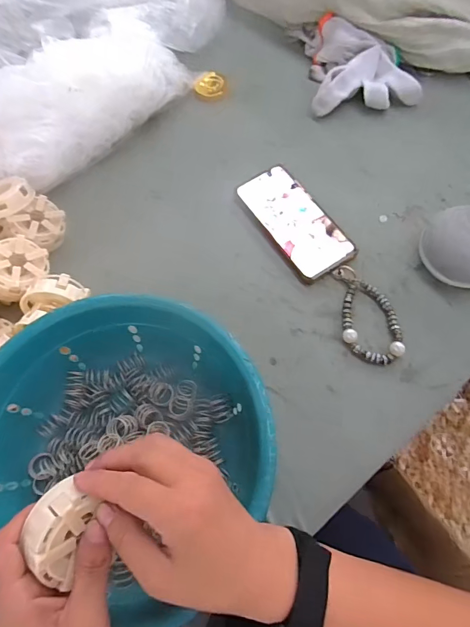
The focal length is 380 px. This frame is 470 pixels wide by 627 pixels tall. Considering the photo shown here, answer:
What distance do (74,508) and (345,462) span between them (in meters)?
0.252

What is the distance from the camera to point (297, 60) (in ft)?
1.999

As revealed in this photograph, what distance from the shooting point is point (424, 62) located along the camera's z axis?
0.574 metres

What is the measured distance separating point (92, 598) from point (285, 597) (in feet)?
0.379

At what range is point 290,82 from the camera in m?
0.589

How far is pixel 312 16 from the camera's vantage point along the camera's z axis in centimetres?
59.0

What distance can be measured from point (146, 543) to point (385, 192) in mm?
473

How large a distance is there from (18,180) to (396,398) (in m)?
0.499

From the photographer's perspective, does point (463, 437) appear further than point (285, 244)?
Yes

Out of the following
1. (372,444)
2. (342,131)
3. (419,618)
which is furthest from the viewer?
(342,131)

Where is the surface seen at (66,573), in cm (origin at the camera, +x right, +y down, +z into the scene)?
(-10.4, 16.1, 23.8)

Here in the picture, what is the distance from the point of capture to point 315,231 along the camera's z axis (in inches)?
18.69

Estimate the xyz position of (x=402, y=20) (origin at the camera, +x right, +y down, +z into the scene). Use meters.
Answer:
(0.233, -0.409, 0.536)

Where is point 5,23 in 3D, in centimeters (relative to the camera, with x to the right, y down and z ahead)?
(-34.5, -43.5, 57.8)

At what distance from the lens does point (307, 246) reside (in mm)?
467

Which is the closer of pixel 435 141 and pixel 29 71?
pixel 29 71

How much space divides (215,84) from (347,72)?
196 mm

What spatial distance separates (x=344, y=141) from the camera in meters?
0.540

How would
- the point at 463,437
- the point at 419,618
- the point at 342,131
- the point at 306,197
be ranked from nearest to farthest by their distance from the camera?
the point at 419,618 < the point at 306,197 < the point at 342,131 < the point at 463,437

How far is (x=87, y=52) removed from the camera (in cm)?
47.2

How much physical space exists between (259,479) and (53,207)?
0.401 meters

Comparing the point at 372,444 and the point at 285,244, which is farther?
the point at 285,244

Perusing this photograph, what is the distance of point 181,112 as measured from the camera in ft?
1.900
